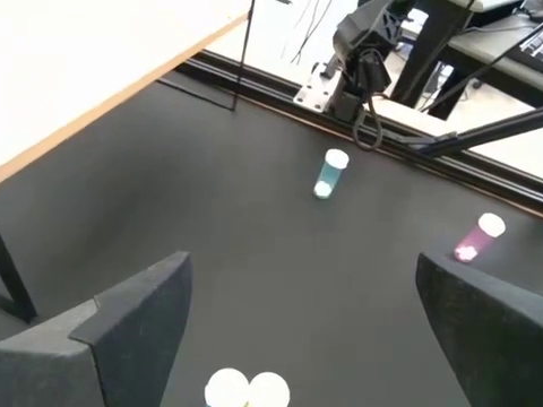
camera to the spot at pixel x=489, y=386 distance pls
Its depth is about 7.7 centimetres.
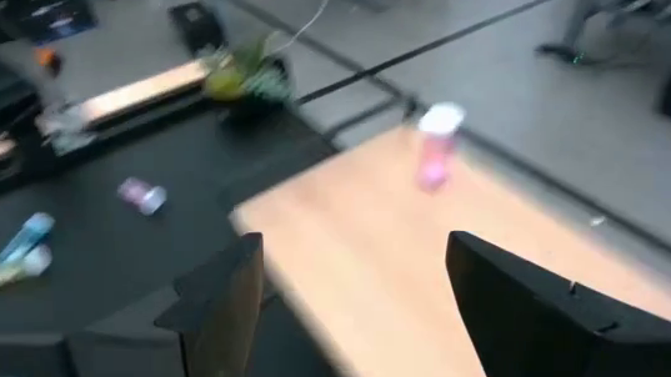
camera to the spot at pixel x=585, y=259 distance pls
Its depth is about 28.8 centimetres.
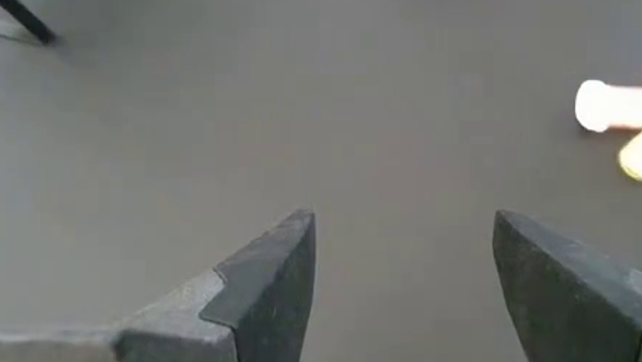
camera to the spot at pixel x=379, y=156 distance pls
Its depth is about 28.7 centimetres.
